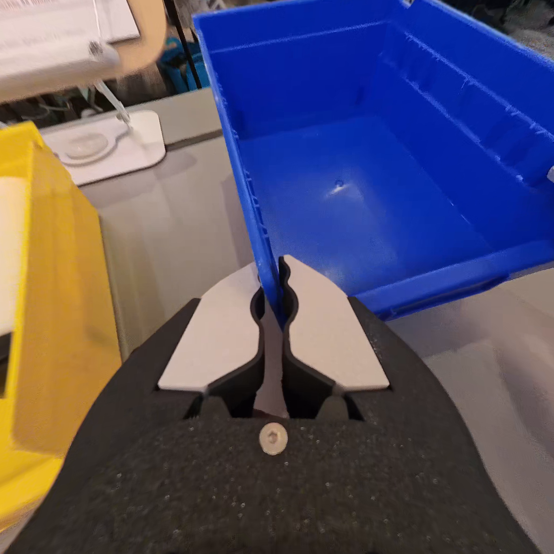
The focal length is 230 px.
- Work out which of the surface at column 276, row 359 and the surface at column 475, row 265 is closer to the camera.
- the surface at column 475, row 265
- If I'm looking through this camera, how far away is the surface at column 44, row 416 in cm? Don't use digits.
- eleven centimetres
- Is the surface at column 328, row 9 at less than 50 centimetres from the camera?
- yes
- State how much farther from the camera the surface at column 475, row 329 is than the surface at column 527, row 112. Report lengths in cm. Don't use digits.
- four centimetres
- how far away is the surface at column 150, row 181 from the camera in this shot
Report lengths in cm. Don't use digits.
- thirty-three centimetres
- What is the direct line distance between the surface at column 276, row 359 and the surface at column 328, row 9 in cm? Don't use digits.
- thirty-four centimetres
- What's the distance between the surface at column 44, row 416 and the surface at column 527, row 112 in cm? Don't use digits.
- thirty-four centimetres
- Next, the distance between the surface at column 475, row 265 and the surface at column 475, row 329. Report lengths in cm. Don't use digits.
- ten centimetres
